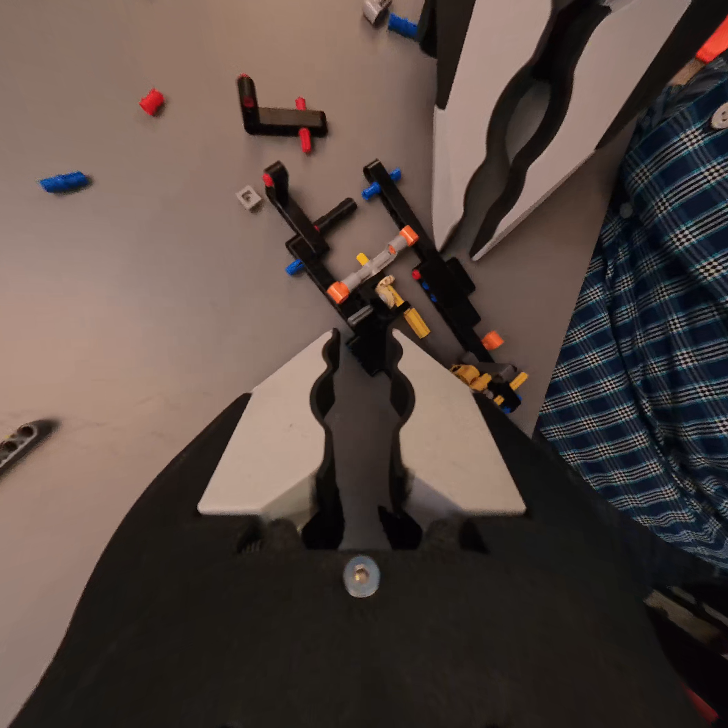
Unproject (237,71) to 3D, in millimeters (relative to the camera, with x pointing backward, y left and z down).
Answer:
(-145, 60, -139)

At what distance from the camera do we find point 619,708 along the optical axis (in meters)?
0.037

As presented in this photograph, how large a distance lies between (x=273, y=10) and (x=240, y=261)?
12.1 cm

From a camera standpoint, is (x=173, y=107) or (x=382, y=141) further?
(x=382, y=141)

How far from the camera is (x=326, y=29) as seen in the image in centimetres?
15.3

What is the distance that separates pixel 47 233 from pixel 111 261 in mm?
25

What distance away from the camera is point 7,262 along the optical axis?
128 mm

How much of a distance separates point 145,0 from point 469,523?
0.237 metres

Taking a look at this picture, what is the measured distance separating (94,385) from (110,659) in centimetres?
13.4

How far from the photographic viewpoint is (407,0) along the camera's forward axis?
162mm

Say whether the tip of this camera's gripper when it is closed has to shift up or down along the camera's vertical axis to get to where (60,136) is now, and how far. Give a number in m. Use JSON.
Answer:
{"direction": "up", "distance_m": 0.081}

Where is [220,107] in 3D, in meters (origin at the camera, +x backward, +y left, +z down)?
(-0.144, 0.068, -0.121)

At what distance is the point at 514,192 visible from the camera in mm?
143

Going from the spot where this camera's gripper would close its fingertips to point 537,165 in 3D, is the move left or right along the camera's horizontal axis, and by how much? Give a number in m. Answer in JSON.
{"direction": "right", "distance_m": 0.073}

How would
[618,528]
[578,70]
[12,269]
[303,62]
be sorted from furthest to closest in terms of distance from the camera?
[618,528], [303,62], [12,269], [578,70]

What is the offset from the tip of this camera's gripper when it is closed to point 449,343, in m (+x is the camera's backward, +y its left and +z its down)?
(-0.029, -0.051, 0.003)

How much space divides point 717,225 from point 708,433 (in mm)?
114

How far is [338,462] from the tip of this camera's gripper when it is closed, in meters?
0.073

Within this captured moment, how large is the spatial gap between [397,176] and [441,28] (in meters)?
0.061

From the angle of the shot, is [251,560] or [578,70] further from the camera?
[578,70]

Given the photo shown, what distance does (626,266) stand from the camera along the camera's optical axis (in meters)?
0.210

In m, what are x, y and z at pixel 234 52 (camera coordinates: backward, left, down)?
(-0.144, 0.061, -0.147)

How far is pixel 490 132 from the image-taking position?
0.588ft

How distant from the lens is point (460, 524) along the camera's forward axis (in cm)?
6.2

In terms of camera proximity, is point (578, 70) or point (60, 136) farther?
point (60, 136)

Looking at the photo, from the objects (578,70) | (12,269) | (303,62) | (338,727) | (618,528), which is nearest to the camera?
(338,727)

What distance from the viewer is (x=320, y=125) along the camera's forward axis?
149 millimetres
